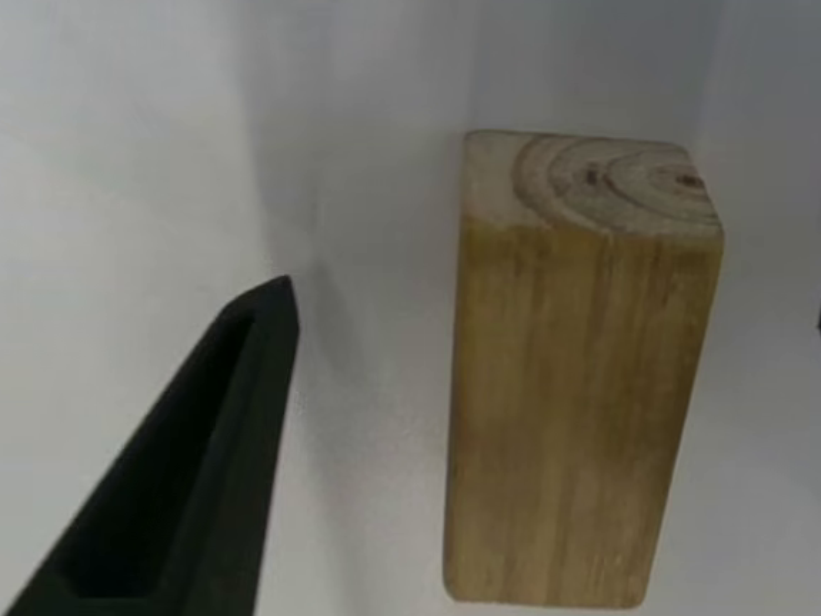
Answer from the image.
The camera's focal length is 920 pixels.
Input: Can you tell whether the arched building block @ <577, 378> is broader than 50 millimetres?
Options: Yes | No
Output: No
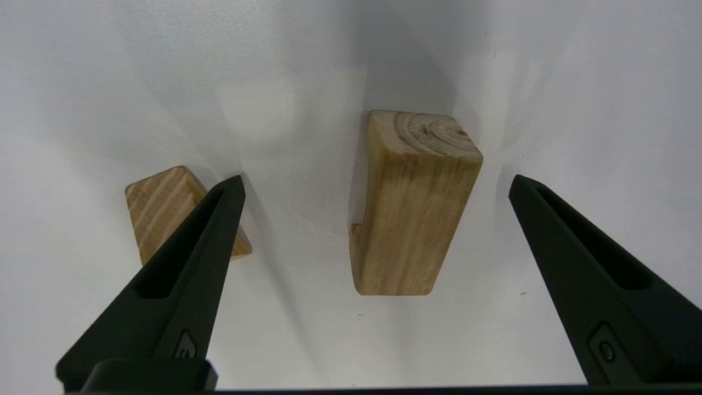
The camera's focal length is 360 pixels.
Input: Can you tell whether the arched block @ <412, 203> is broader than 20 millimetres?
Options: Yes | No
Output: Yes
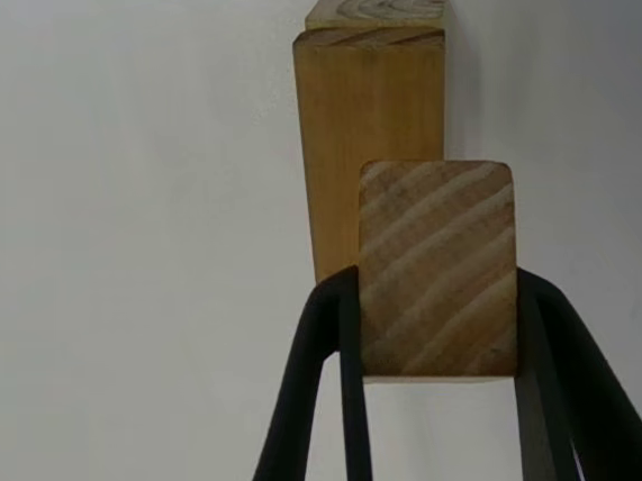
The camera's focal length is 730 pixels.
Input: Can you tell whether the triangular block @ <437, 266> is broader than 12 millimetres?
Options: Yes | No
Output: Yes
